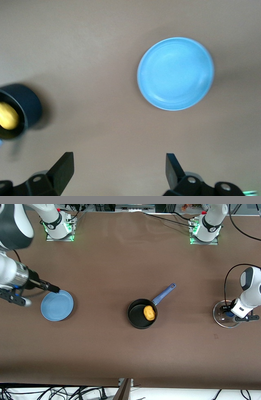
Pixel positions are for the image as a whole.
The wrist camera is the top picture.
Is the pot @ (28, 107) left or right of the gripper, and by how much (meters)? 0.30 meters left
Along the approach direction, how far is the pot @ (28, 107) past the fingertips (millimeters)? 314 millimeters
